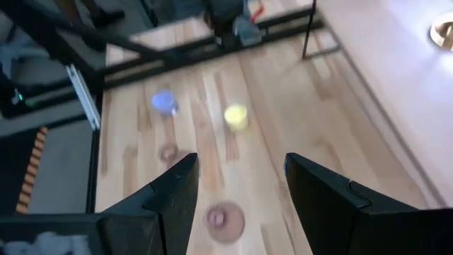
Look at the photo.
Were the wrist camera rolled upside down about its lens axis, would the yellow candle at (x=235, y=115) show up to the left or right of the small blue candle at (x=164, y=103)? left
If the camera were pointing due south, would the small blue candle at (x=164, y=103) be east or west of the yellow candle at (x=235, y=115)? east
